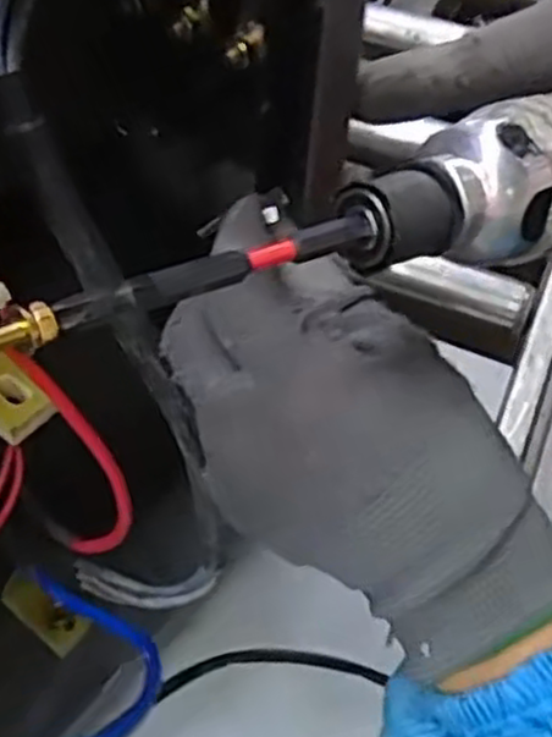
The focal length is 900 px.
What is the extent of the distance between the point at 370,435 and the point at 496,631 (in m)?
0.06

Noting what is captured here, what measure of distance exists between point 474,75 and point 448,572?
14.7cm

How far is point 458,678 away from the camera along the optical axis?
25.1 centimetres

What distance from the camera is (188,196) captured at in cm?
34.1

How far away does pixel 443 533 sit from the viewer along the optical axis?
0.790 ft

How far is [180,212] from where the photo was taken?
1.114ft

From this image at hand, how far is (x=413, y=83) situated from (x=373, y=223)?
84 mm

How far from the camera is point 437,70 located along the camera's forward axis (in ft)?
0.90

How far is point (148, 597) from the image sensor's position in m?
0.33

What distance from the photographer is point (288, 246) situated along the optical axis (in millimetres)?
199

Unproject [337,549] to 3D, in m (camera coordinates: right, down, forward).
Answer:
(0.017, 0.052, 0.260)

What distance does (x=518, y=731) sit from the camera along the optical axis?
0.23 m

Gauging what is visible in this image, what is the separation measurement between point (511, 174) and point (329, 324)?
6.0cm

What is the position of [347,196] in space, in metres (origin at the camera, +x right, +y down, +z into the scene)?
(0.017, -0.041, 0.214)

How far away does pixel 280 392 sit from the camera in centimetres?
23.5

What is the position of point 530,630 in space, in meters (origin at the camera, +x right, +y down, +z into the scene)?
(0.066, 0.068, 0.241)
